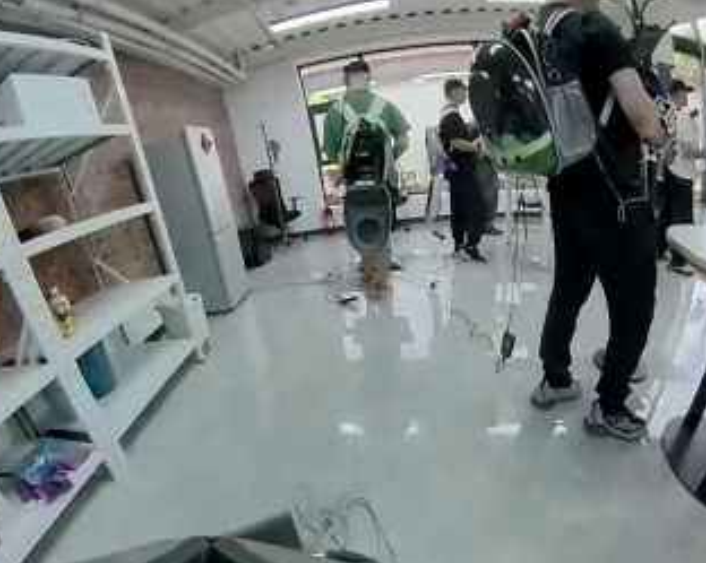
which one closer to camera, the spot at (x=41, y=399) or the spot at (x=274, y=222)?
The spot at (x=41, y=399)
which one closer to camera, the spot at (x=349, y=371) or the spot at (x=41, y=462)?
The spot at (x=41, y=462)
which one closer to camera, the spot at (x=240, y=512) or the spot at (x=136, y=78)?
The spot at (x=240, y=512)
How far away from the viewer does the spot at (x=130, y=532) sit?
About 30.4 inches
